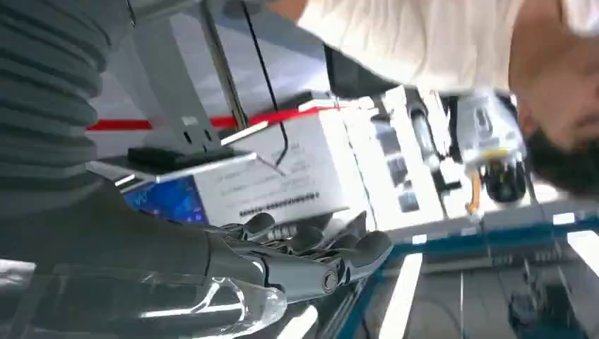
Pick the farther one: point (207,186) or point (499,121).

point (207,186)

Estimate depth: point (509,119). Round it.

144 centimetres

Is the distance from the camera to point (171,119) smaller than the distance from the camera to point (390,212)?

yes

